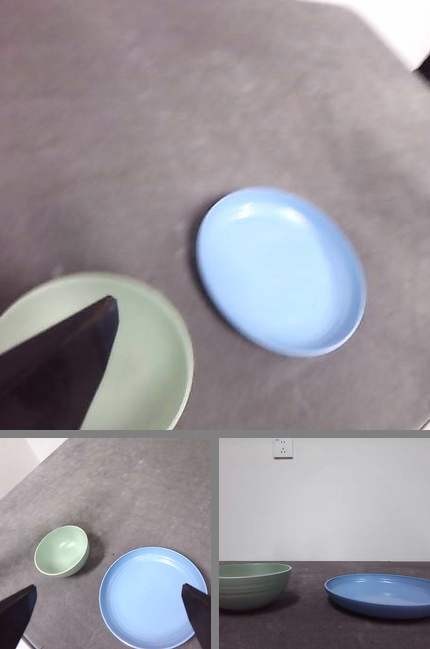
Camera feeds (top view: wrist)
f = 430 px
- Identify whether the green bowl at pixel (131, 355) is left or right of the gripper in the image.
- left
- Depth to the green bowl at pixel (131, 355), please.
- 36.0 centimeters
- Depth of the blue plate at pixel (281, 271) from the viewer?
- 48.6 centimeters
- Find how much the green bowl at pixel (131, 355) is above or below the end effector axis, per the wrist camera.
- down 17.4 centimeters
